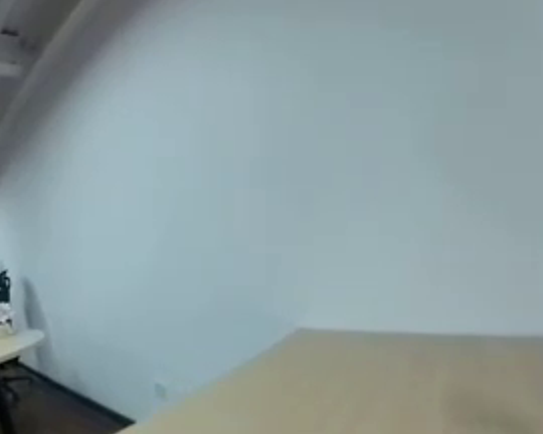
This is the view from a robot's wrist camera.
Prompt: The surface at <395, 177> further away than the surface at <190, 280>?
Response: No

Prompt: What is the Euclidean distance between the surface at <371, 382> and the surface at <234, 248>? No need to be exact. Tell me briefly.
Response: Straight line: 26 inches.

Prompt: Can you measure the surface at <21, 201> to the surface at <119, 328>? No need to be exact. Tell me briefly.
Response: About 62 inches.

